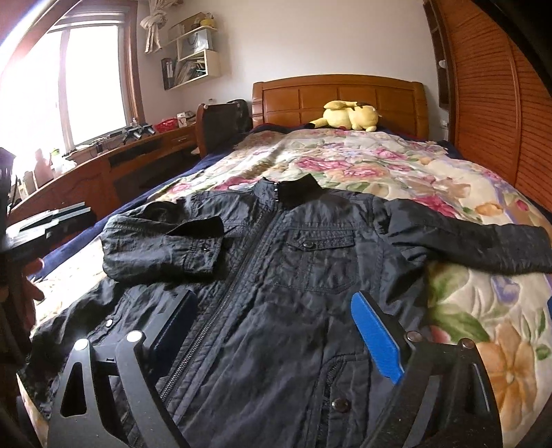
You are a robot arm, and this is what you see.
What distance separates the spot at pixel (303, 370) from the camera? Tell me briefly.
Depth: 0.16 m.
Which is closer to the camera if you compare the spot at pixel (126, 133) and the spot at pixel (364, 155)? Tell me briefly.
The spot at pixel (364, 155) is closest.
Is the spot at pixel (293, 250) less than 0.63 m from the camera? (yes/no)
yes
What's the 3D distance the spot at pixel (364, 155) to the spot at pixel (303, 370)? Tell me briefly.
Estimated: 0.91 m.
